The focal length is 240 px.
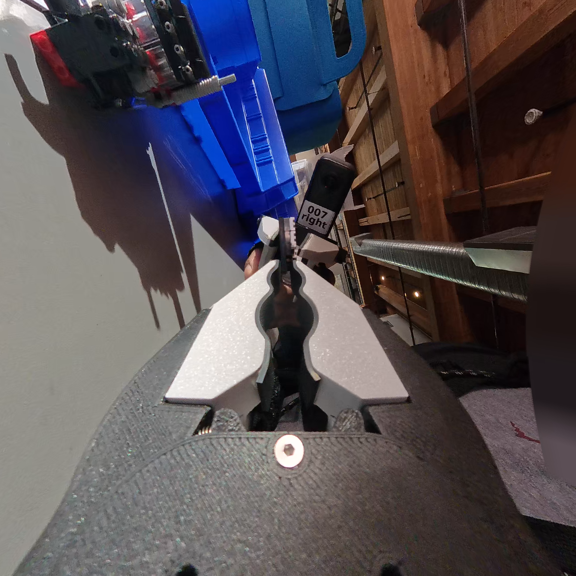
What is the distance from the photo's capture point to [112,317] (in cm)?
9.8

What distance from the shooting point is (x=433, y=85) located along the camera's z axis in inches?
128.94

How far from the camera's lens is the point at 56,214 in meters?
0.086

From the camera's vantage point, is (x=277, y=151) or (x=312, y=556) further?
(x=277, y=151)

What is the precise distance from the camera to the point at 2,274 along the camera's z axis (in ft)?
0.217

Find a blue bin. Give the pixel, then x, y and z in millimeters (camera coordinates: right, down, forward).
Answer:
[237, 130], at (-54, -167, 257)

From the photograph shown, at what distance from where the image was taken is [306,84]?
0.522 meters

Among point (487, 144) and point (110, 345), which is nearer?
point (110, 345)

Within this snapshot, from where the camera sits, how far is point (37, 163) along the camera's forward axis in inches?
3.31

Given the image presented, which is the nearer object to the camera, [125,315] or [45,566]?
[45,566]

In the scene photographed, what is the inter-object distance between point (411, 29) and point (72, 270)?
4.847 m

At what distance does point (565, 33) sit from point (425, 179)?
169.0 centimetres

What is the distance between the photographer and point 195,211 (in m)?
0.218

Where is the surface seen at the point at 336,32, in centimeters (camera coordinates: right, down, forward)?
(100.0, -526.7, 498.9)

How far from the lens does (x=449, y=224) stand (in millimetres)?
3649

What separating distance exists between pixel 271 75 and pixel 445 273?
9.981ft

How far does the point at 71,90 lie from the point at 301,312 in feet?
0.471

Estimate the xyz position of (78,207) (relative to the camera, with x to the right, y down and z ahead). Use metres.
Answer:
(-0.083, -0.032, 0.096)
